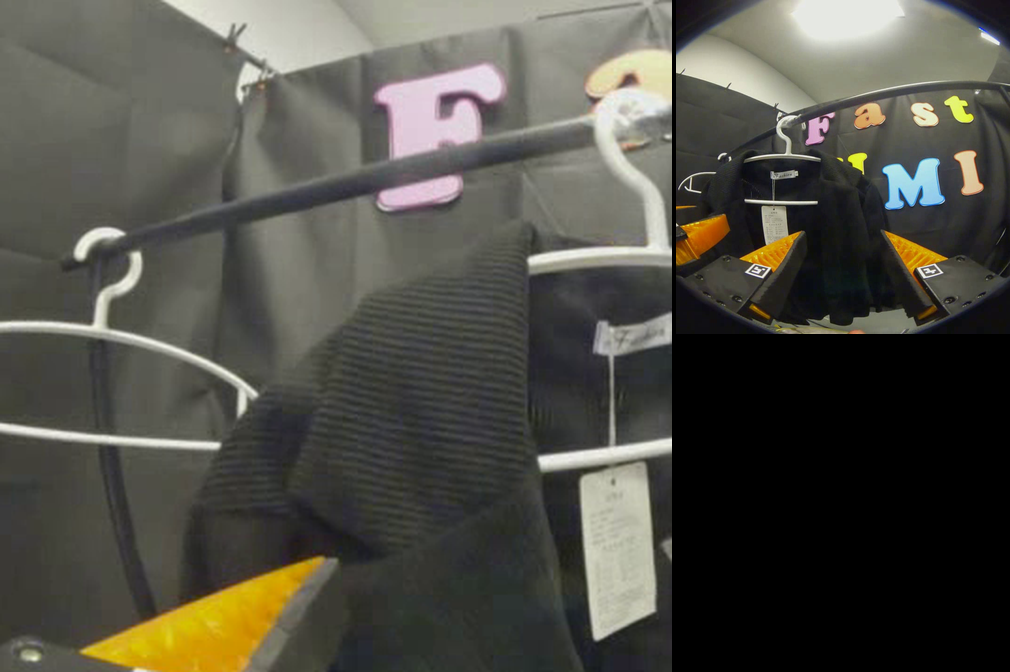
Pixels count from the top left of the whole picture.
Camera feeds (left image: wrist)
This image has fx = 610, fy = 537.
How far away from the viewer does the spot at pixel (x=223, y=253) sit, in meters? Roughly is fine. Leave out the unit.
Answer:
1.26
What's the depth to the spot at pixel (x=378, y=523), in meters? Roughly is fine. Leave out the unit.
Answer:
0.19
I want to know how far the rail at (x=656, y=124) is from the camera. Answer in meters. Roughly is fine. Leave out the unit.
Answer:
0.25
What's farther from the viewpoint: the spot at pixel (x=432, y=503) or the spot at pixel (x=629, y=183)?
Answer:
spot at pixel (x=629, y=183)
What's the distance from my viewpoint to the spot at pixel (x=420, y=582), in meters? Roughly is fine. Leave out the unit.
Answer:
0.18
